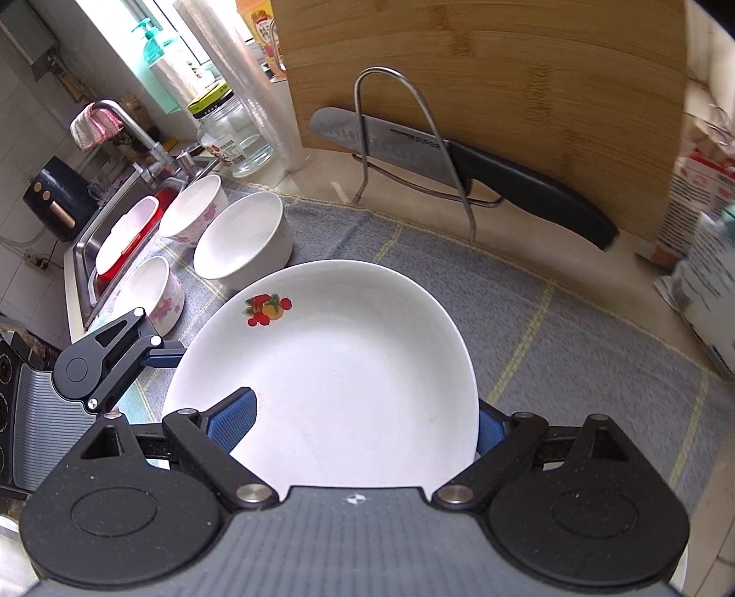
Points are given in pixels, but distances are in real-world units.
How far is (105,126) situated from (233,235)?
2.005 ft

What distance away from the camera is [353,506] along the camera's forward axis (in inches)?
2.16

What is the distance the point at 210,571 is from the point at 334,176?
0.41 meters

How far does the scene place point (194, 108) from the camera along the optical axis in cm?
39.2

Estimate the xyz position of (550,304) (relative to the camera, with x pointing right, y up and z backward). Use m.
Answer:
(0.139, 0.007, -0.218)

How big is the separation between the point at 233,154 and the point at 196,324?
27.4cm

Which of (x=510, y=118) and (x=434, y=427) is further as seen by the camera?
(x=510, y=118)

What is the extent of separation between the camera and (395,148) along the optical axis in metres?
0.26

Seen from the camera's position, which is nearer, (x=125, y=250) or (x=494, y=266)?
(x=494, y=266)

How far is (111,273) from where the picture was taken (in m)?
0.55

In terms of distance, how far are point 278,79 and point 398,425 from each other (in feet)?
1.62

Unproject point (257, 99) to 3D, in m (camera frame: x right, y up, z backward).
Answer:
(-0.121, 0.259, -0.343)

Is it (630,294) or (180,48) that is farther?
(180,48)

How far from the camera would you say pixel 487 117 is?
0.19 m

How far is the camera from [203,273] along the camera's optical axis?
0.30 metres

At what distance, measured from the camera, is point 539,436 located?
3.03 inches

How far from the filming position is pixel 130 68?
56.1 centimetres
